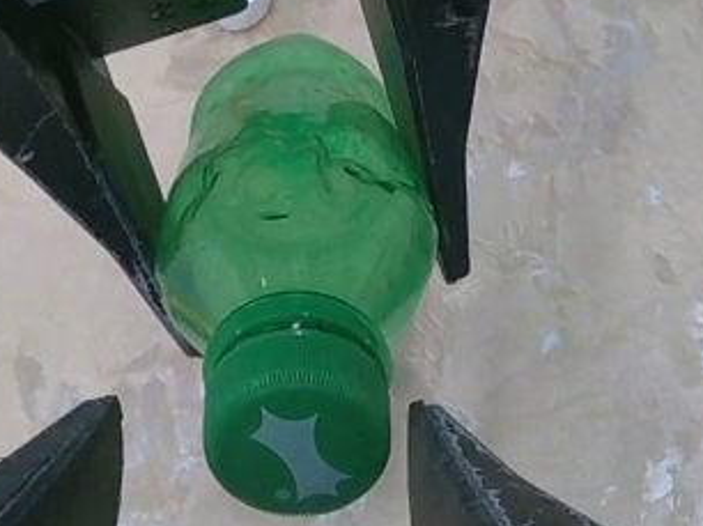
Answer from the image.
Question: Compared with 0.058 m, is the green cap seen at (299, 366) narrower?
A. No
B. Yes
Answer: B.

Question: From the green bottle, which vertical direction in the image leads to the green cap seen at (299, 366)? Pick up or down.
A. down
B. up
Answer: A.

